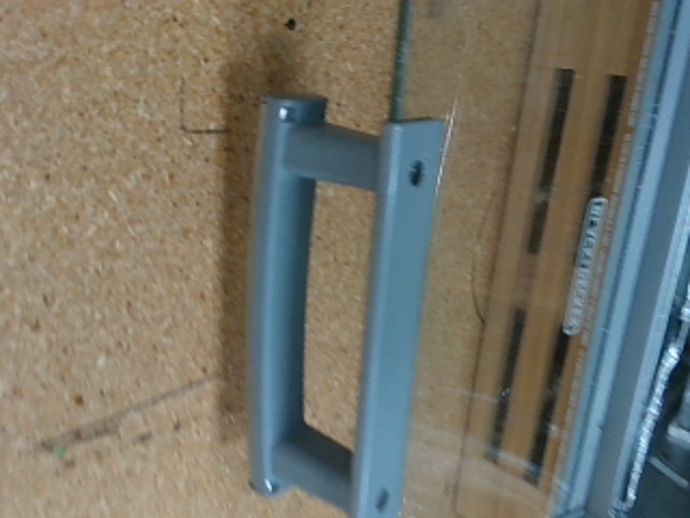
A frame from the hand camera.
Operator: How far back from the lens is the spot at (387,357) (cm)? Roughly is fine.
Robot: 18 cm
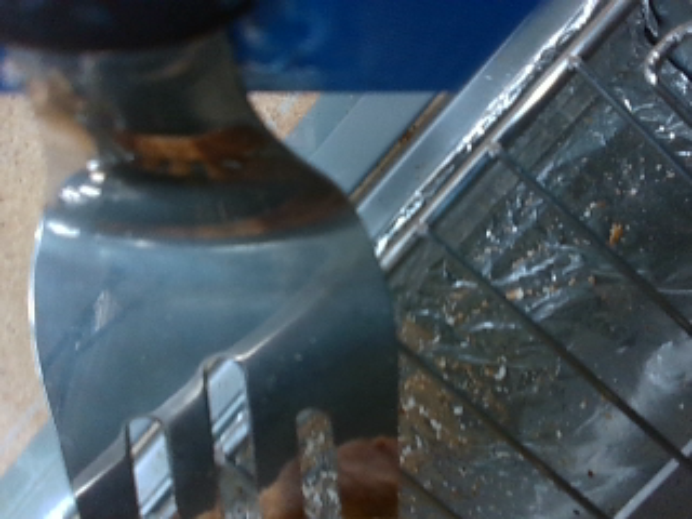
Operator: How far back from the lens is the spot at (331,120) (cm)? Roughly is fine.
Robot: 17 cm
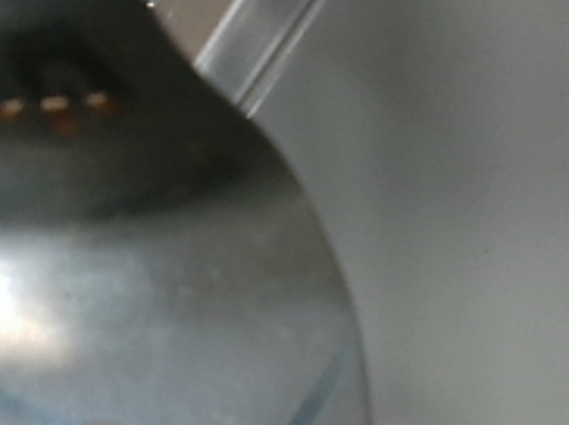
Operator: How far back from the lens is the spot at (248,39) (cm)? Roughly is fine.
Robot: 14 cm
